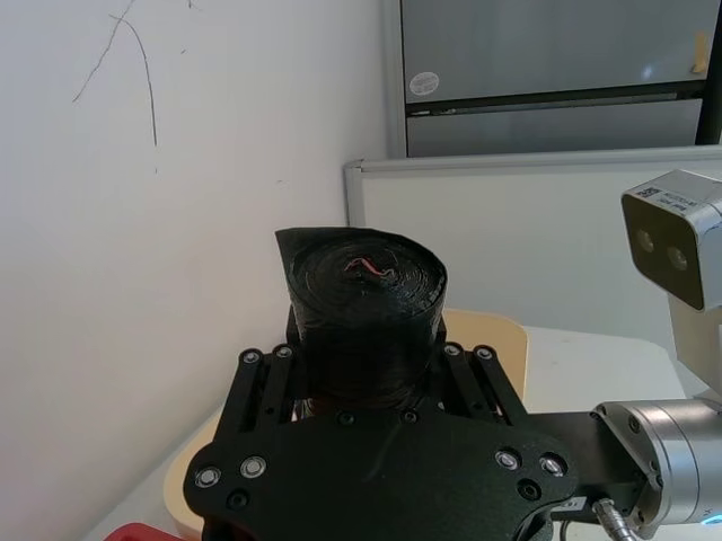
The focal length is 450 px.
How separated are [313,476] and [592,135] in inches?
39.24

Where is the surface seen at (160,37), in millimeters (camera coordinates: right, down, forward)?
(-195, -232, 429)

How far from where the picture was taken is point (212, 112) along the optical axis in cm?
50.1

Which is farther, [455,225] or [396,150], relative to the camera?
[396,150]

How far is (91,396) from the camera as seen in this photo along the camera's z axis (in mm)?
386

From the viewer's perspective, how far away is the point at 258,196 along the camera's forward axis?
1.944ft

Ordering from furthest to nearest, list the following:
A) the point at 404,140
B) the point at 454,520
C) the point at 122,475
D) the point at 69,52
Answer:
the point at 404,140, the point at 122,475, the point at 69,52, the point at 454,520

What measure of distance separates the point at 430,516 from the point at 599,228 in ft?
2.376

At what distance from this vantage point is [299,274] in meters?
0.137

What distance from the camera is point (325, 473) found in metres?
0.098

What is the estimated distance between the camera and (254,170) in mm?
578

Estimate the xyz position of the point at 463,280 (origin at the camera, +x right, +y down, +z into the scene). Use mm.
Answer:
(186, 8, 817)

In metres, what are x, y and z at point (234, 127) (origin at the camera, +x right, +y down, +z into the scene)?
(-0.154, -0.179, 0.536)

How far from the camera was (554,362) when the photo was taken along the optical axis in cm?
57.1

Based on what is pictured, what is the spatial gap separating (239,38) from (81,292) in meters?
0.353

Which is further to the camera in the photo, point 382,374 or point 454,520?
point 382,374

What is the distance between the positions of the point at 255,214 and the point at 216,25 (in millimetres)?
222

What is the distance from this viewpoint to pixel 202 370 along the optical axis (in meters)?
0.514

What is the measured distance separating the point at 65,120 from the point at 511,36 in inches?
33.20

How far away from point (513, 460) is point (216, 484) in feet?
0.221

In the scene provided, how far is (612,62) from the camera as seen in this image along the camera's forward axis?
84.8 cm

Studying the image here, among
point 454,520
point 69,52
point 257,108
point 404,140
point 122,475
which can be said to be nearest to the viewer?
point 454,520
